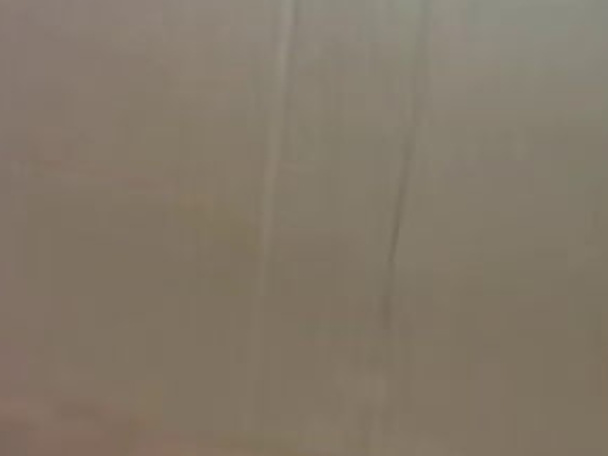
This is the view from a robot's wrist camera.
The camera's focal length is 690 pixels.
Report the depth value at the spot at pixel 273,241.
The camera is 29 in from the spot at pixel 273,241.
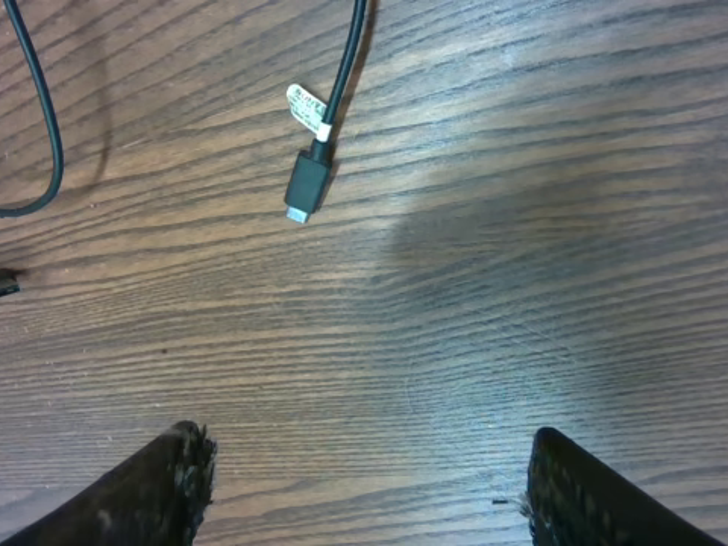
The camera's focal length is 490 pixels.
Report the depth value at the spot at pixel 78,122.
The camera is 8 in from the spot at pixel 78,122.
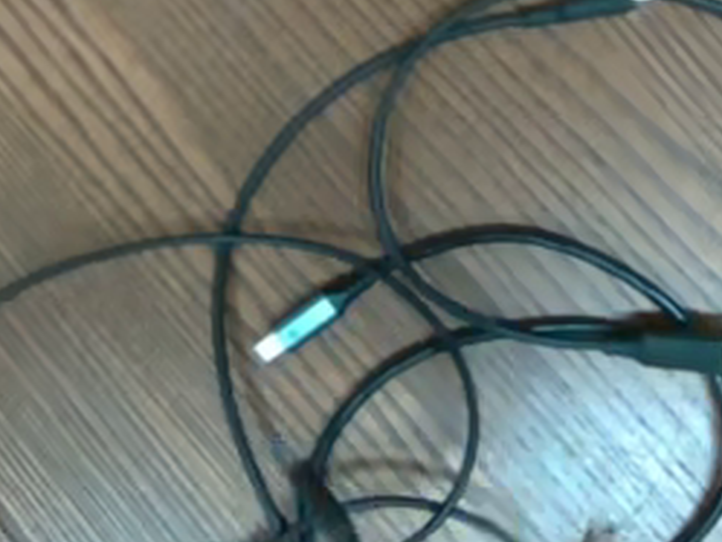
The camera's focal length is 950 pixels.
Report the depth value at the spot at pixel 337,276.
The camera is 12 in from the spot at pixel 337,276.
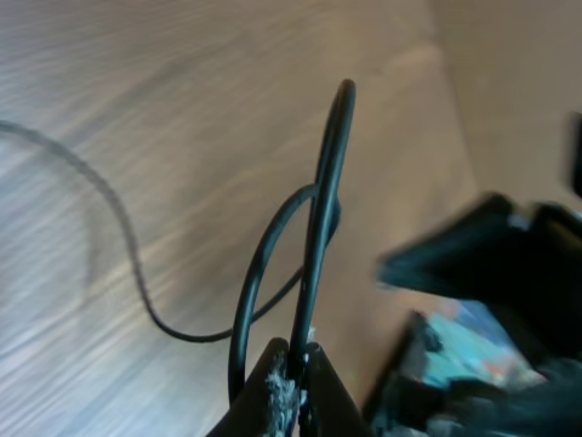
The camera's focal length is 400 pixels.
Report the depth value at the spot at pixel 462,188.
The camera is 33 in from the spot at pixel 462,188.
